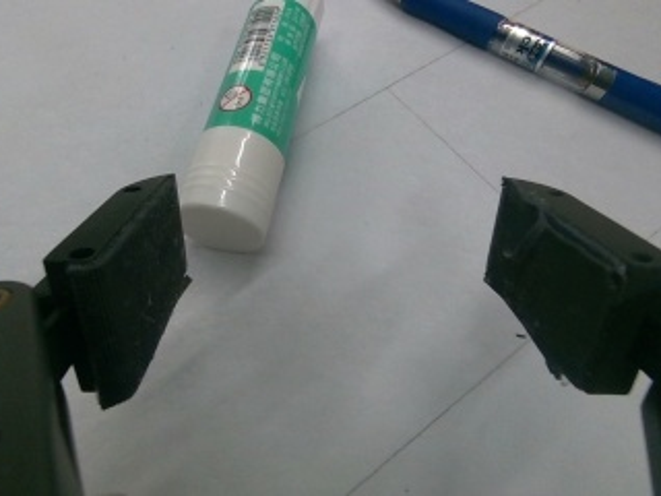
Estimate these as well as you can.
Compared with the point at (546, 34), is the glue stick near (250, 112) farther from the camera? Reply YES or NO. Answer: NO
100mm: is the point at (145, 329) farther than that from the camera? Reply YES or NO. Answer: NO
How far away does the point at (38, 348) sit from the point where this was shot? Answer: 59mm
I need to know which is nearer the camera, the point at (397, 344) or the point at (649, 143). Answer: the point at (397, 344)
What's the range from the camera to the point at (612, 317)? Answer: 72mm
From this vantage point, how far off is the point at (593, 455)? Answer: 110mm
How far is the point at (397, 344) to the glue stick near (250, 112)? Answer: 75mm
